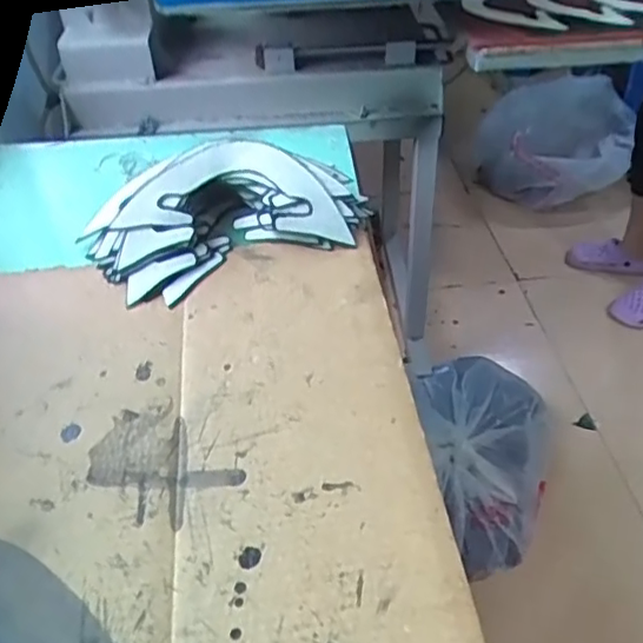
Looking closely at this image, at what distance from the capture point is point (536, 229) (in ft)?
6.772

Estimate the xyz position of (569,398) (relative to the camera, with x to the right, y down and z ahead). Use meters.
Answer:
(0.570, 0.177, 1.532)

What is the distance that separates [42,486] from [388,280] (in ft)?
4.761

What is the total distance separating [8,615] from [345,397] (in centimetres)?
29.2

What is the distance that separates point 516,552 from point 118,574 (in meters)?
0.921

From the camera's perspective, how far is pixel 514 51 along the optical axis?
3.678ft

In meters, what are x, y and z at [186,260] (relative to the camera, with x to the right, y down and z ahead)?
(-0.142, -0.064, 0.700)

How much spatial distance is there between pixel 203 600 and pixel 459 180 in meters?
2.087

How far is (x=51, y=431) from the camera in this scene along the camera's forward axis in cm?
56.2

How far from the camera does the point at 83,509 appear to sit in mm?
506

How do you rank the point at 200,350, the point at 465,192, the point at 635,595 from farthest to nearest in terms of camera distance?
the point at 465,192, the point at 635,595, the point at 200,350

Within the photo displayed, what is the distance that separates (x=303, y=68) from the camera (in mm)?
1285

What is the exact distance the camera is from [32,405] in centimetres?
58.3

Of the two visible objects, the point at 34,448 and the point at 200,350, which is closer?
the point at 34,448

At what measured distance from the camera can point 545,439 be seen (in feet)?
4.542

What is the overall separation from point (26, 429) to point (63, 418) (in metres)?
0.030

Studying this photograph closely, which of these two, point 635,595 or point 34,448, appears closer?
point 34,448

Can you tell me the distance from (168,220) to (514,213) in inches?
65.03

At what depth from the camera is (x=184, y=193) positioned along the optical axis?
74.1 centimetres

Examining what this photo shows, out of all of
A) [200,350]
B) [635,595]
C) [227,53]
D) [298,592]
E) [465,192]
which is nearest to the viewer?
[298,592]

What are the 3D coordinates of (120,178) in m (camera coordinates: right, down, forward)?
(-0.277, -0.197, 0.918)

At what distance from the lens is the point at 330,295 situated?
66.2 cm

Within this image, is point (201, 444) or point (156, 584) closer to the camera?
point (156, 584)
